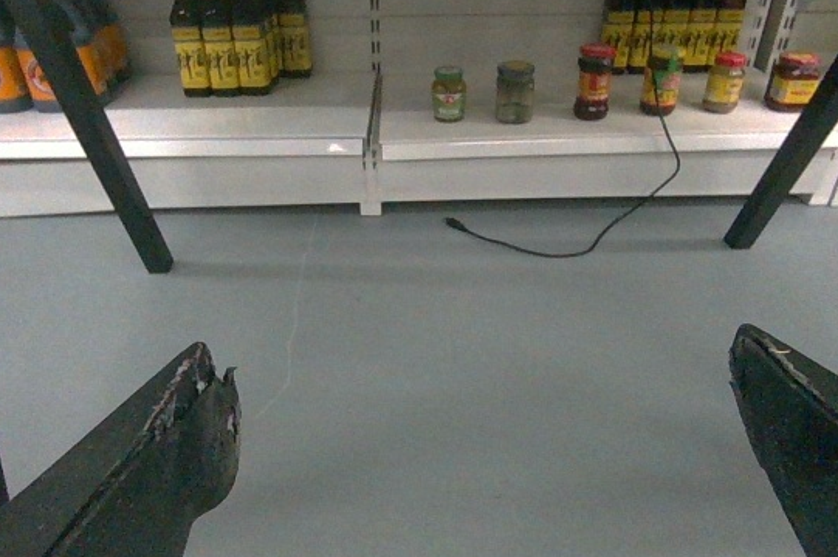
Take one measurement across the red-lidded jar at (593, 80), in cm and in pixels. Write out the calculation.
True span ≈ 14.3 cm
Edges: (588, 120), (599, 43)
Span in the image = sqrt((599 - 588)^2 + (120 - 43)^2) = 78 px
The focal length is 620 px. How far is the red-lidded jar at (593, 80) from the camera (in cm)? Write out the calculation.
Distance from the camera = focal length * true span / span in the image = 620 * 14.3 / 78 = 113.7 cm
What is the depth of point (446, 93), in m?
1.173
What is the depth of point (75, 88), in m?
0.790
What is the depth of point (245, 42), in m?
1.238
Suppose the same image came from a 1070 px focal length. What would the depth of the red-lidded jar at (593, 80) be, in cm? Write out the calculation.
Distance from the camera = focal length * true span / span in the image = 1070 * 14.3 / 78 = 196.2 cm
